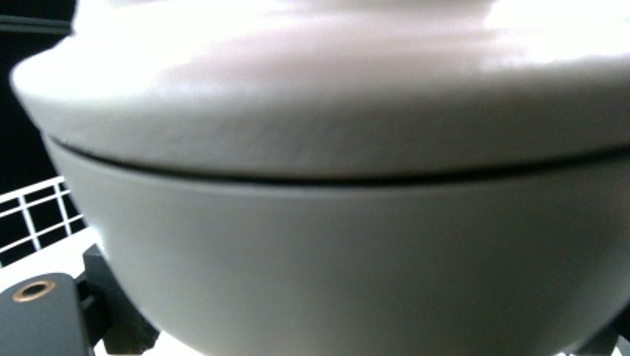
(1) For this image, is point (72, 264) less than 160 mm away from the camera? Answer in JSON.
Solution: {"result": false}
(2) What's the camera's distance to point (60, 252)? (in millimetres) Answer in JSON.
Solution: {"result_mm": 274}
(3) Based on this photo, what's the distance between point (72, 264) and point (60, 252)? (in millimetres) Answer in JSON.
Solution: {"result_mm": 23}
